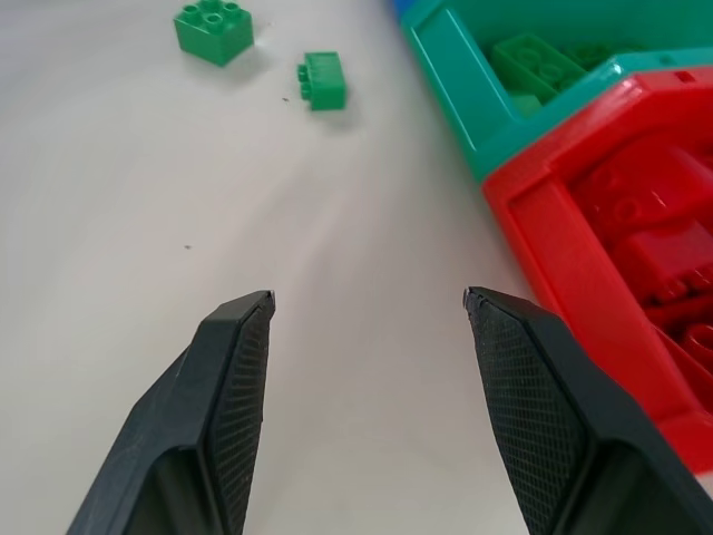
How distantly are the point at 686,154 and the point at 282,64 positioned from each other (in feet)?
0.681

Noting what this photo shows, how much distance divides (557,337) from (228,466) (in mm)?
56

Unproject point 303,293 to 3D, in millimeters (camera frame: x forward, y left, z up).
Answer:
(181, 19, -11)

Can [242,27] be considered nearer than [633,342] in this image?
No

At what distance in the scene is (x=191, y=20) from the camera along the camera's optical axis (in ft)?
0.788

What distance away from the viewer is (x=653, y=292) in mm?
140

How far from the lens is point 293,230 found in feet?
0.652

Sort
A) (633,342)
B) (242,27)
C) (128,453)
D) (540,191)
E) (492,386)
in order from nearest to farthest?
(128,453) < (492,386) < (633,342) < (540,191) < (242,27)

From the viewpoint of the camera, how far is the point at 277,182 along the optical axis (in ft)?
0.698

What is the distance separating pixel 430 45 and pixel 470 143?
6.6cm

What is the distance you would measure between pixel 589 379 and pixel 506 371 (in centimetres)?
1.8

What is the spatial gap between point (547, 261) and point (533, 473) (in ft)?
0.338

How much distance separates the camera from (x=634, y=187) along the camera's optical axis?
153 mm

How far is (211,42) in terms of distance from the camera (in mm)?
244

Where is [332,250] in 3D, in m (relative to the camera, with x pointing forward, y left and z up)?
(0.194, 0.008, 0.007)

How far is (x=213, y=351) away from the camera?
2.76 inches

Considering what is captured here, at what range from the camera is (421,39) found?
22.8 cm

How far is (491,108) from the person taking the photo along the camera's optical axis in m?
0.186

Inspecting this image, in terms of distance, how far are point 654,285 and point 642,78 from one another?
2.66 inches

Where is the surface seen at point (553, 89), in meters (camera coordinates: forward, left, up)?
(0.211, -0.098, 0.085)

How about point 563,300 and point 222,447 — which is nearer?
point 222,447

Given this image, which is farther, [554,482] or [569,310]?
[569,310]

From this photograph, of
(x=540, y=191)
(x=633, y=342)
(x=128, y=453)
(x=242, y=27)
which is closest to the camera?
(x=128, y=453)
